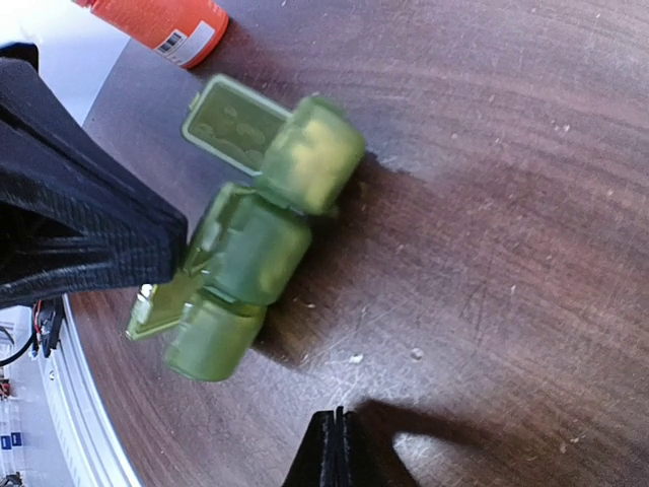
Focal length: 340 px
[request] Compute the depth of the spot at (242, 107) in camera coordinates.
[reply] 11.4 cm.
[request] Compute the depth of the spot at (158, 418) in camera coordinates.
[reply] 14.7 cm.
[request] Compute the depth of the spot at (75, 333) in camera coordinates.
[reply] 23.4 cm.
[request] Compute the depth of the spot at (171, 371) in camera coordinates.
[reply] 14.7 cm.
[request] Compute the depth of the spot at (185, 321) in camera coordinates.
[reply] 9.4 cm.
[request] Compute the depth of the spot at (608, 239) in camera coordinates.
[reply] 6.9 cm.
